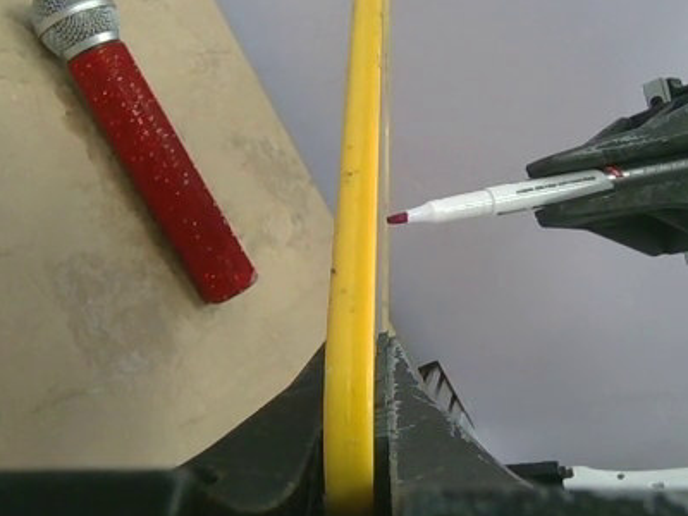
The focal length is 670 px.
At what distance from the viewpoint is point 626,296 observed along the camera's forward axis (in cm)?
71.3

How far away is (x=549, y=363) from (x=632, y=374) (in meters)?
0.093

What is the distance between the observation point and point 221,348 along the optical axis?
1.568ft

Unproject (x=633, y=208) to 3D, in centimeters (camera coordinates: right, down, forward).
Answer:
(9.8, -1.6, 21.7)

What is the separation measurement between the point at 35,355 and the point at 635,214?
0.291m

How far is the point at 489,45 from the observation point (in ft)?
2.202

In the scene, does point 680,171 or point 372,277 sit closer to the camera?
point 372,277

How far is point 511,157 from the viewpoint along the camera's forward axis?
2.301ft

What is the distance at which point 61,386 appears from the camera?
1.164 feet

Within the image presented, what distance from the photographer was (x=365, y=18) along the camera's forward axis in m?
0.125

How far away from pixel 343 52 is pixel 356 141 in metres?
0.646

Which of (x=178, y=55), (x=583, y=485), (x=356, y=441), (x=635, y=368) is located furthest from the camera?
(x=635, y=368)

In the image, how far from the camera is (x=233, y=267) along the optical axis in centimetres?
46.7

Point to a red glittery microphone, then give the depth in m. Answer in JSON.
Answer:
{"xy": [155, 155], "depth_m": 0.447}

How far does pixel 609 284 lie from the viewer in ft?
2.341

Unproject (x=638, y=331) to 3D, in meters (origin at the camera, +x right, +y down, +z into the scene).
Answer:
(0.329, 0.082, 0.721)

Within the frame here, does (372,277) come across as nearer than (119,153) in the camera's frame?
Yes

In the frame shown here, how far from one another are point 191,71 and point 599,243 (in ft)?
1.465
